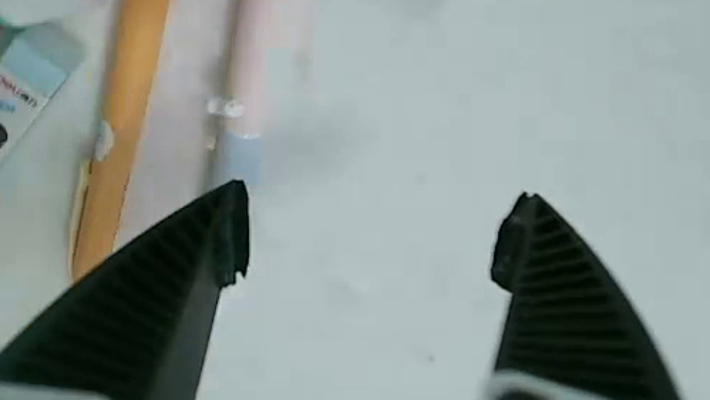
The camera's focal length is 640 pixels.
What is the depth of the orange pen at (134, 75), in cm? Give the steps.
Real size ≈ 1.4 cm
Opposite edges: (105, 70), (156, 80)
Size in pixels = √((156 − 105)² + (80 − 70)²) = 52 px
Depth = focal length × real size / size in pixels = 640 × 1.4 / 52 = 17.2 cm
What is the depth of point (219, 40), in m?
0.168
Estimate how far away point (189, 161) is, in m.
0.186
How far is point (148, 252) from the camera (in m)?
0.114
